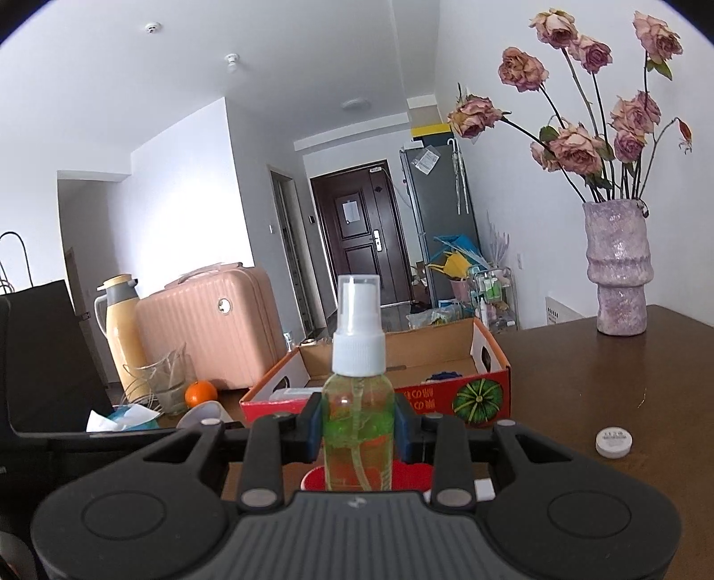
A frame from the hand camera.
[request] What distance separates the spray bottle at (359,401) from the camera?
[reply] 11.5 centimetres.
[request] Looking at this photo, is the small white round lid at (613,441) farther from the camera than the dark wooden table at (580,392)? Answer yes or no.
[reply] No.
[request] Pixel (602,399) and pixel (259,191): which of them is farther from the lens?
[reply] Pixel (259,191).
